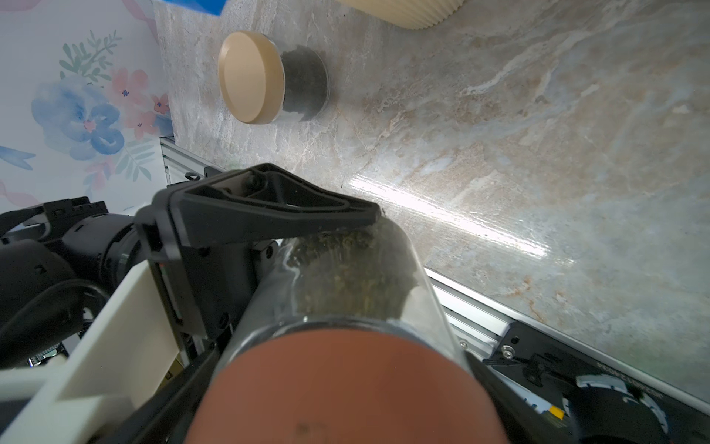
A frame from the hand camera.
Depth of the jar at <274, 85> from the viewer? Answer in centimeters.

25.4 centimeters

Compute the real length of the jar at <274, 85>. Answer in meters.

0.127 meters

